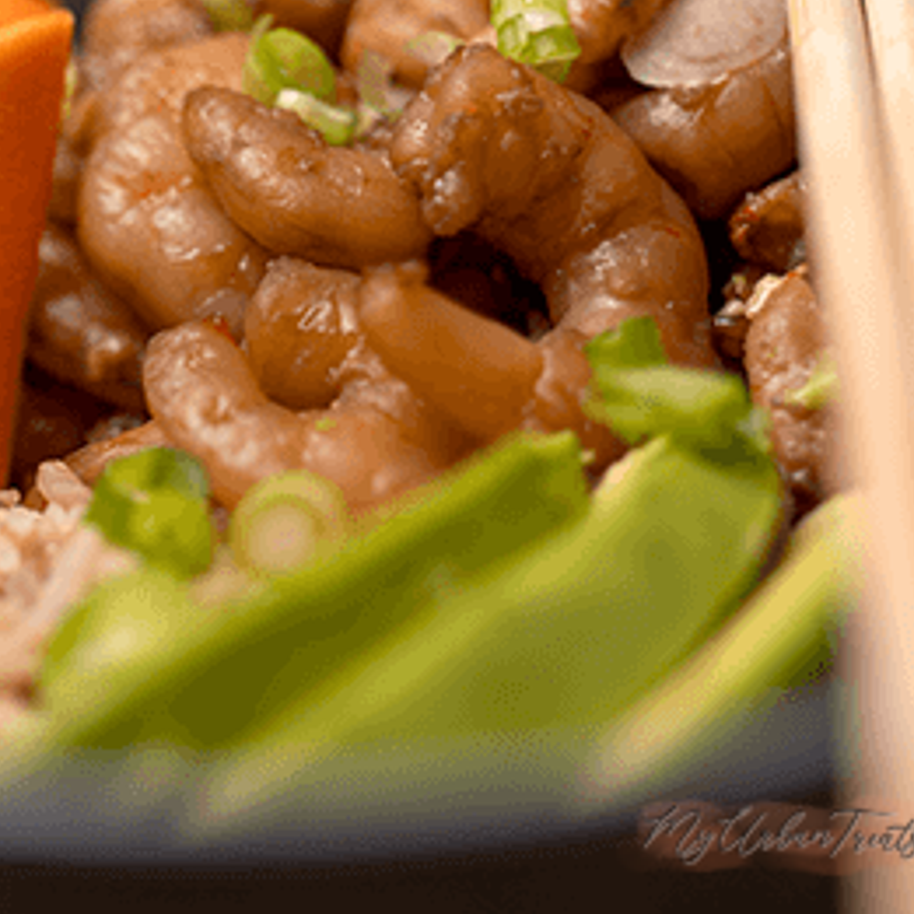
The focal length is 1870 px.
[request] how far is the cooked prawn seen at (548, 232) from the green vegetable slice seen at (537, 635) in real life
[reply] 5.6 centimeters
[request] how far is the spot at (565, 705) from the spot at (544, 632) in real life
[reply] 0.5 centimeters
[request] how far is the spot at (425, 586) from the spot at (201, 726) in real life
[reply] 2.0 centimeters
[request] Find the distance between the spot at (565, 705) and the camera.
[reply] 12.4 centimeters
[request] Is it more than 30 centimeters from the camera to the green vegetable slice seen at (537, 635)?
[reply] nope
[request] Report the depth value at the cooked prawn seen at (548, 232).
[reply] 16.9 centimeters
